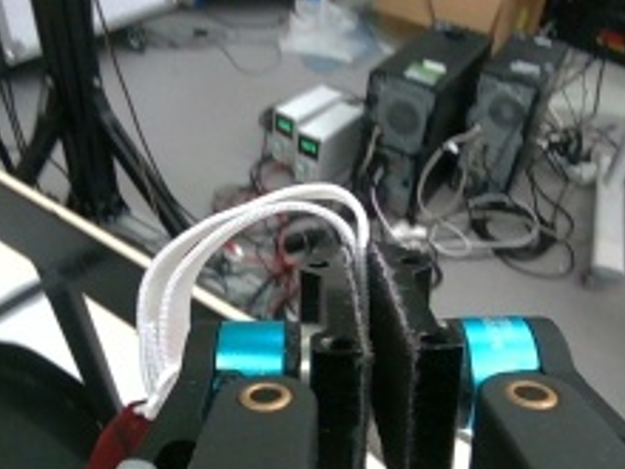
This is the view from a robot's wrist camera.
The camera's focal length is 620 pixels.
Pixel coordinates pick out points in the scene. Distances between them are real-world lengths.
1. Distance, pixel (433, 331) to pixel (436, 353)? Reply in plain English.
About 0.003 m, straight-line.
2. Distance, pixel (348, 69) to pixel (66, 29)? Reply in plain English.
About 1.307 m, straight-line.
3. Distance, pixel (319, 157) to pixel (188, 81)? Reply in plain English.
About 0.762 m, straight-line.
